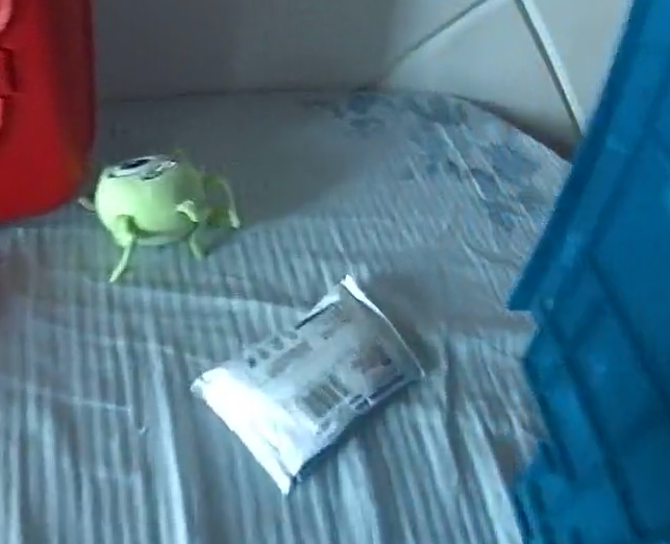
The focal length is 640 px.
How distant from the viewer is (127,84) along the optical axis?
522mm

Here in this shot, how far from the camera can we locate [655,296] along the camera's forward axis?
6.94 inches

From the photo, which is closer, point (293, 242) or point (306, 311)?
point (306, 311)

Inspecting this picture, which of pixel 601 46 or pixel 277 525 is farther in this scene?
pixel 601 46

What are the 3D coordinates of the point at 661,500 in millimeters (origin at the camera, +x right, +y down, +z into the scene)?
(102, 60, 167)

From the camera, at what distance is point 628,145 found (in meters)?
0.18

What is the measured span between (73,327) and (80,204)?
0.369ft

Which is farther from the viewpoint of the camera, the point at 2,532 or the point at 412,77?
the point at 412,77

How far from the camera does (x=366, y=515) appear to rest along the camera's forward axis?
0.30m

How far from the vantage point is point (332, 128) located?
547 mm

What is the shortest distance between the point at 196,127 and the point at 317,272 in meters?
0.18

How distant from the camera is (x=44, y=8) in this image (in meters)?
0.29

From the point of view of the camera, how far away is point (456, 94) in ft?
2.15

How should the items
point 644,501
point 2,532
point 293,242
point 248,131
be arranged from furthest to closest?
point 248,131, point 293,242, point 2,532, point 644,501

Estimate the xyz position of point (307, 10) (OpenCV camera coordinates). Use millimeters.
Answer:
(-12, -231, 537)

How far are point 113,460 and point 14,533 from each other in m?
0.06

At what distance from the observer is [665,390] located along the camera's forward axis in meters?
0.17

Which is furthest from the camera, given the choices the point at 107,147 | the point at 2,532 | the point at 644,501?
the point at 107,147

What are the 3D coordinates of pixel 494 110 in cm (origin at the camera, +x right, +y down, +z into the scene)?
(18.2, -18.2, 69.0)

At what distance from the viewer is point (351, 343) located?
0.35 meters

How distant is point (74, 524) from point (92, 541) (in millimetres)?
12

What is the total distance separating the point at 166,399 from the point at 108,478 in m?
0.05

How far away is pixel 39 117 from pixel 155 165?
0.249ft
